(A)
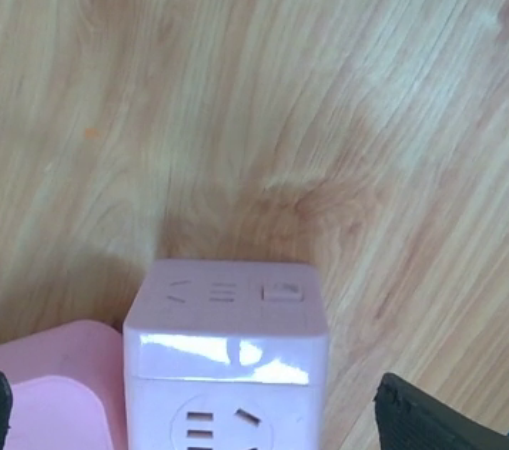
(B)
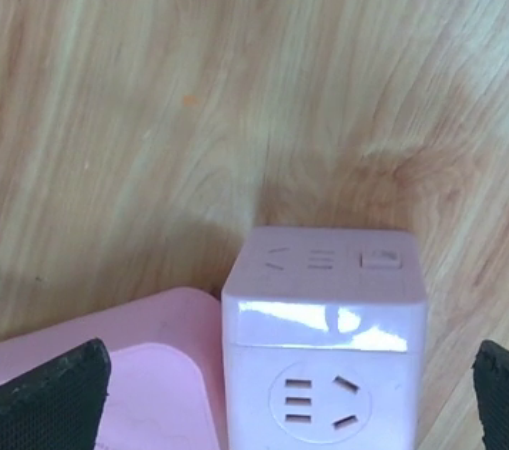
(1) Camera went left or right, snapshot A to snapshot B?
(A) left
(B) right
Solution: A
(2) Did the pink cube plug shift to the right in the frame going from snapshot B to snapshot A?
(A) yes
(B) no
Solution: B
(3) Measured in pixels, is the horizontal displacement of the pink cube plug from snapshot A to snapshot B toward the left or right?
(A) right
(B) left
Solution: A
